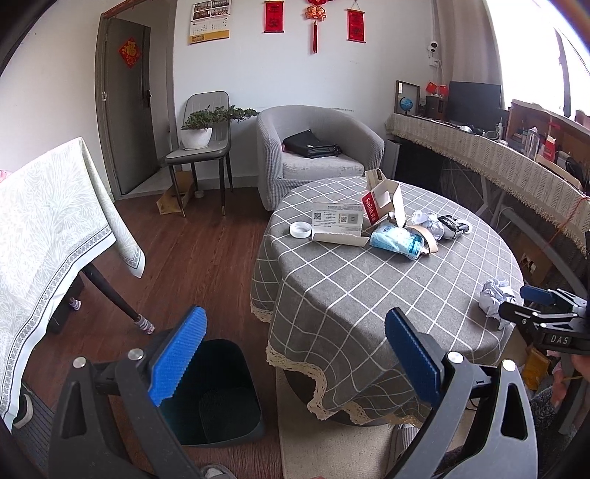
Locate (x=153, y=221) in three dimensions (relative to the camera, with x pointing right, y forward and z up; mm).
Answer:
(-984, 1384, 156)

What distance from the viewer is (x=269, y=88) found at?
4.533 ft

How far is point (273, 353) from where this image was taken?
0.294 metres

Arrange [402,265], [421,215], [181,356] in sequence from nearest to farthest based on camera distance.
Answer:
1. [181,356]
2. [402,265]
3. [421,215]

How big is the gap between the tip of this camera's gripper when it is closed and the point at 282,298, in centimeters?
14.0

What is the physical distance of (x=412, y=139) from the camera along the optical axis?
1.305m

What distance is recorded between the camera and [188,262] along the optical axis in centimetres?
104.8

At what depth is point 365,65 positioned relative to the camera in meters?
1.277

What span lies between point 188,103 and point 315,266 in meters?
1.715

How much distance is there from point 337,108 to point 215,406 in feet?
6.246

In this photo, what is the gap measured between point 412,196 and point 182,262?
3.414 feet

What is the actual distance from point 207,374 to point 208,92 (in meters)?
1.757

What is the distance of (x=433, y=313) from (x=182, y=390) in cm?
60.3

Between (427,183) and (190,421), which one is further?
(427,183)

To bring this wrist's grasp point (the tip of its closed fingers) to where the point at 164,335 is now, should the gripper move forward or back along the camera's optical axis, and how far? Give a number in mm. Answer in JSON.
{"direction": "back", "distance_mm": 52}

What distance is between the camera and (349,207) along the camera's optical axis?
310 millimetres

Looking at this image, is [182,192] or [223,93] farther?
[182,192]

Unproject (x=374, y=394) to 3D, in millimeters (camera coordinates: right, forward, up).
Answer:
(107, 236, -198)

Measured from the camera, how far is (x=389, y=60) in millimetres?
1233

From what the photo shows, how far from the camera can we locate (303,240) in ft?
1.040

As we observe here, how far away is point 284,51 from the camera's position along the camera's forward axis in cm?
121.2

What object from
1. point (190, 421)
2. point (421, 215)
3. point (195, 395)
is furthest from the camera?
point (195, 395)

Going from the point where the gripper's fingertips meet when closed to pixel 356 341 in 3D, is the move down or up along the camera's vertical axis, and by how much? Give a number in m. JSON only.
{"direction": "down", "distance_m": 0.061}

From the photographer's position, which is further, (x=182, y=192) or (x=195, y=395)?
(x=182, y=192)

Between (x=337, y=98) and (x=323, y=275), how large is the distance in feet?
5.515

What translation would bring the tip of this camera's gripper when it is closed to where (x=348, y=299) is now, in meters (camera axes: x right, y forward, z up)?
(0.059, 0.100, -0.023)

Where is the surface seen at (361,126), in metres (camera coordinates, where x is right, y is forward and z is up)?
(0.428, 1.229, 0.734)
